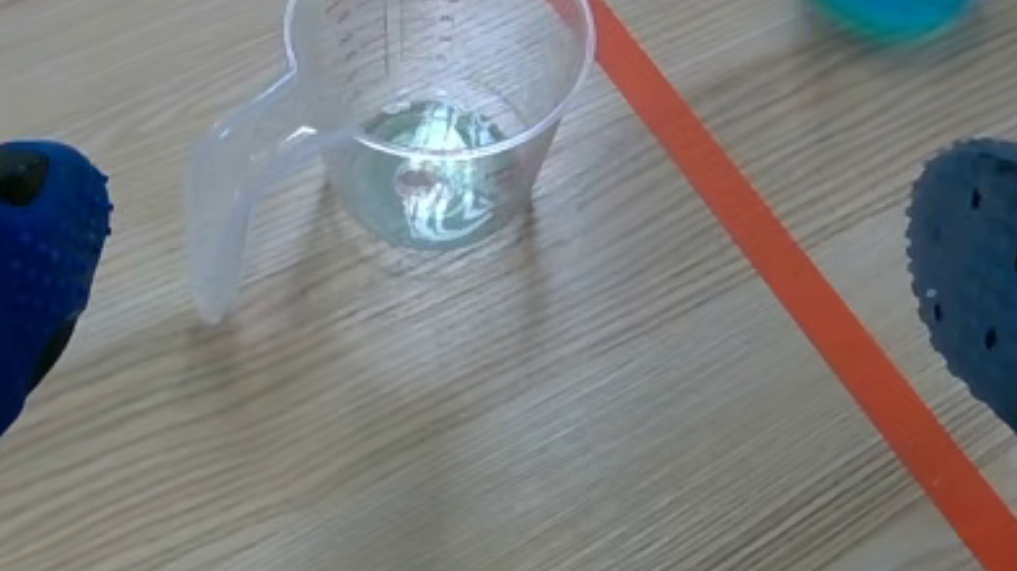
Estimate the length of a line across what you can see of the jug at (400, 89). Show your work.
Real size ~ 12.3 cm
Edge pixels: (193, 152), (591, 32)
Size in the image = sqrt((591 - 193)**2 + (152 - 32)**2) = 416 px
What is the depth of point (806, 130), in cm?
39.5
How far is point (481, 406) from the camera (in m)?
0.333
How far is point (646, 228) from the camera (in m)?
0.370
